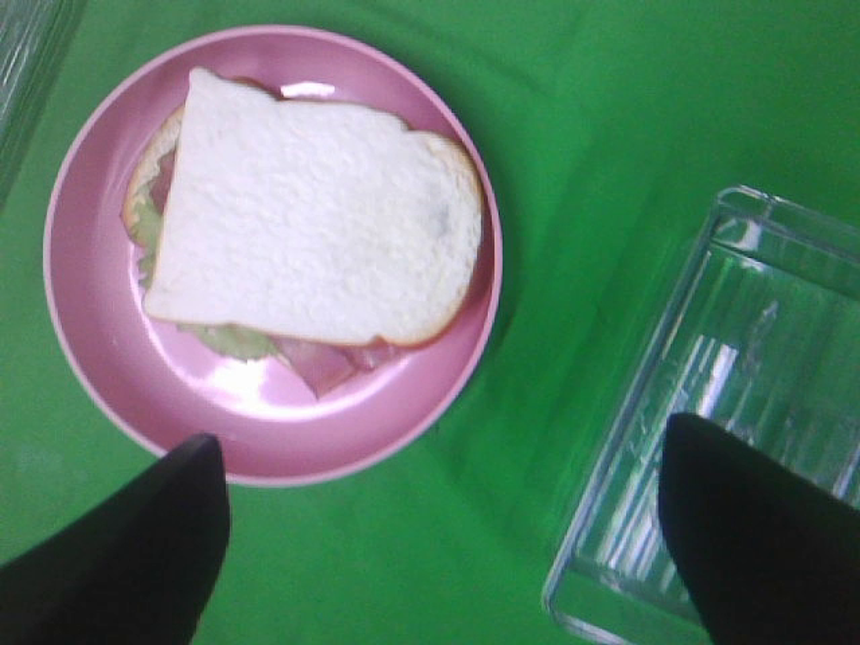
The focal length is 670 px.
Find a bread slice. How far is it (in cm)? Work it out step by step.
Location: (324, 221)
Edges: (171, 192), (476, 254)
Apparent size = sqrt((476 - 171)^2 + (254 - 192)^2) = 311 px
True size: about 13.0 cm
Depth = focal length * true size / apparent size = 670 * 13.0 / 311 = 28.0 cm
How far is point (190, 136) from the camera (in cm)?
28.2
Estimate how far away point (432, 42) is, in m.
0.324
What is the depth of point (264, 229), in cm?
28.1
